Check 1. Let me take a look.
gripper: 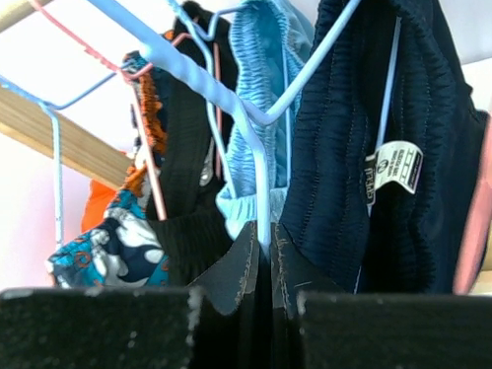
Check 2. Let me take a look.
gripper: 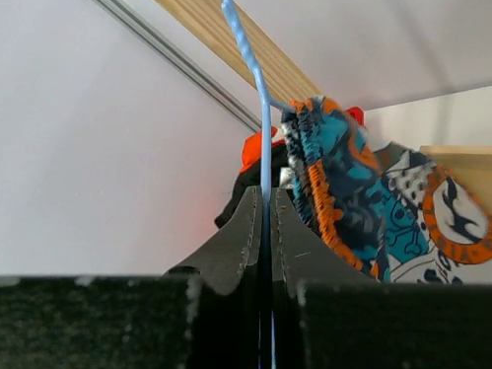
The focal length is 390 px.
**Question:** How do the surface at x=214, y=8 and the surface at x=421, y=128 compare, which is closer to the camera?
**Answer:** The surface at x=214, y=8.

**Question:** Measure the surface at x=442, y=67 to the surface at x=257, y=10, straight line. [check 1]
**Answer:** 0.229 m.

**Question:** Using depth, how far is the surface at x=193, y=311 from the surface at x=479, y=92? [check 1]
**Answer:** 0.794 m.

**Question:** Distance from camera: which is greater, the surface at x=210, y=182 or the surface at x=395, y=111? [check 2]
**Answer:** The surface at x=210, y=182.

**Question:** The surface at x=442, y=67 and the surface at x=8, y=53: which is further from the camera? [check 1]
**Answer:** The surface at x=8, y=53.

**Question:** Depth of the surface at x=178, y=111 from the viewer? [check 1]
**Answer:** 0.397 m.

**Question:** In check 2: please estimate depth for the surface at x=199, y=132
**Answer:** 1.010 m.

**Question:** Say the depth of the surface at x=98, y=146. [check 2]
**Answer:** 0.826 m.

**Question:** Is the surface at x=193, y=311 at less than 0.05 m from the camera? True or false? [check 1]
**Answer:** True.

